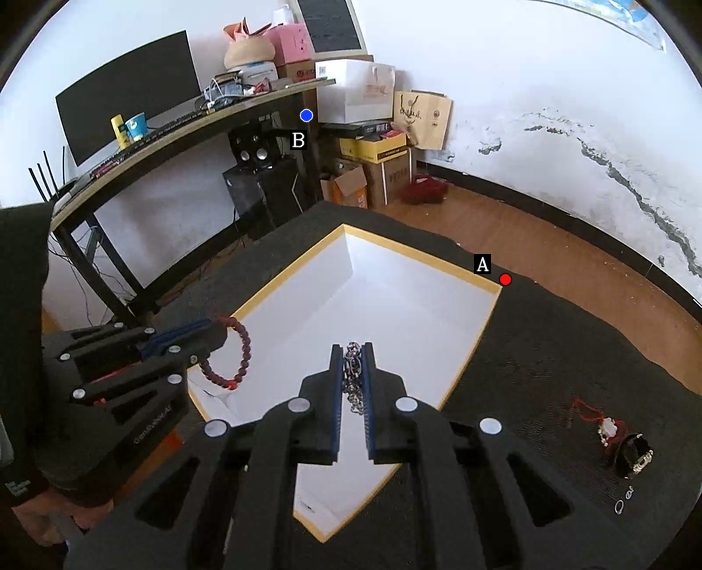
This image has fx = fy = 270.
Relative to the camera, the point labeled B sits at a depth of eighty-one centimetres.
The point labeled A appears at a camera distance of forty-two centimetres.
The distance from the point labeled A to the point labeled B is eighty-four centimetres.
